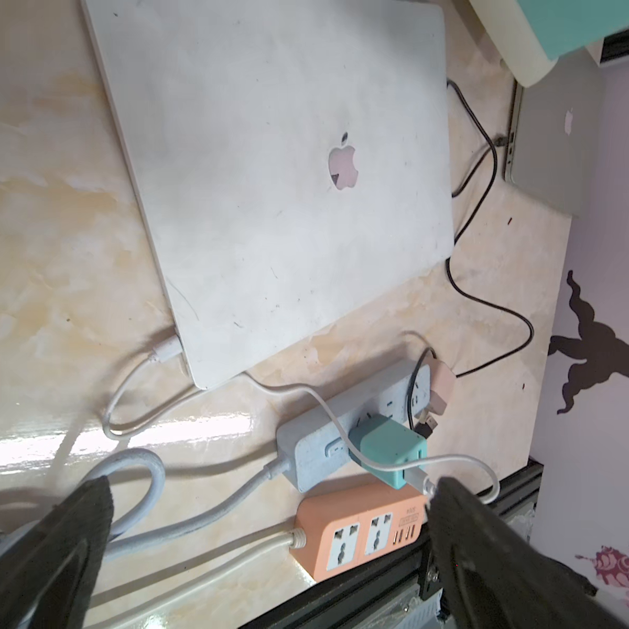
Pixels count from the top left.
the connector at (167, 349) lateral position vs fingertips	2 in left
gripper advance needed to reach the connector at (167, 349)	4 in
